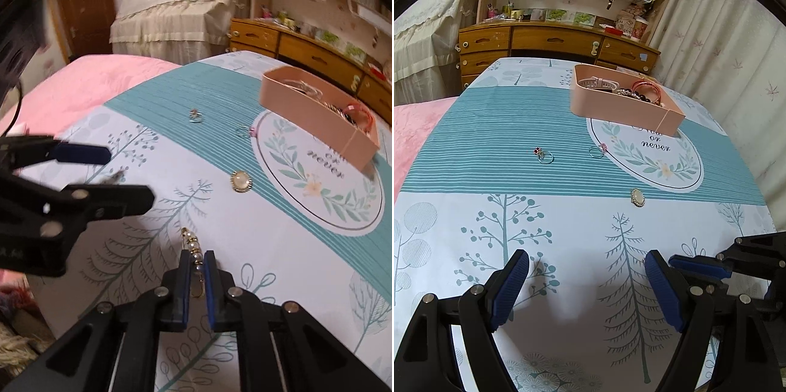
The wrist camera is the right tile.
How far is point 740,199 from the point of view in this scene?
10.37 inches

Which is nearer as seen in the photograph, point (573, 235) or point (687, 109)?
point (573, 235)

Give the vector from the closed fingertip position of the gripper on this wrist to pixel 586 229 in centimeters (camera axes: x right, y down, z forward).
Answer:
(0.0, -1.1, 3.0)

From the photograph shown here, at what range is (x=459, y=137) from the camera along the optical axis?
180 millimetres

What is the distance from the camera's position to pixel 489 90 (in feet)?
0.824

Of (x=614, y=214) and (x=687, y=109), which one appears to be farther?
(x=687, y=109)

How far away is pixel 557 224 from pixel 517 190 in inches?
1.96

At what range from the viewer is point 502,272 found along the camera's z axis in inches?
3.32

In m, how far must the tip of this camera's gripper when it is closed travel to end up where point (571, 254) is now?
0.019

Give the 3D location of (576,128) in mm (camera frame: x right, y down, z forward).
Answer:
(-18, -89, 233)

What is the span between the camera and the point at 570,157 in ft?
0.659

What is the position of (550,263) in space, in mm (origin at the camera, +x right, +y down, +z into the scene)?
(-30, 52, 135)

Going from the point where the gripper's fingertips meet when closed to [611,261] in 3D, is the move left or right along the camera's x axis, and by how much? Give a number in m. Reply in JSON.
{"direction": "right", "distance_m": 0.022}

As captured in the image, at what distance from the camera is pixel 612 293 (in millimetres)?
133

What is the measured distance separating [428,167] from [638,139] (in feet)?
0.910

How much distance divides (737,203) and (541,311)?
33.6 centimetres

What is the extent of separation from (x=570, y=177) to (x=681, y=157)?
7.31 inches

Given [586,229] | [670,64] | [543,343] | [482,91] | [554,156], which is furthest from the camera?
[670,64]

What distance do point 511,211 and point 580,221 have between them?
6.1 centimetres

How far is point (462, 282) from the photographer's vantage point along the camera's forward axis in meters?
0.106

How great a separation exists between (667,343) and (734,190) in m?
0.292

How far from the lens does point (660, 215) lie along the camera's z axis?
188 mm

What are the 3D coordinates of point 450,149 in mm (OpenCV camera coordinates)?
(-162, -57, 168)

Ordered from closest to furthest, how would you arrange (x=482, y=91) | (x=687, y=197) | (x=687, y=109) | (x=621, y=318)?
(x=621, y=318)
(x=687, y=197)
(x=482, y=91)
(x=687, y=109)

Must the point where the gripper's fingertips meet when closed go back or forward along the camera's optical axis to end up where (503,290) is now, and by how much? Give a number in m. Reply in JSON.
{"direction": "back", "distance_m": 0.056}

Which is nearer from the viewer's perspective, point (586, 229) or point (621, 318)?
point (621, 318)

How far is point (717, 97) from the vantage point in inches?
20.79
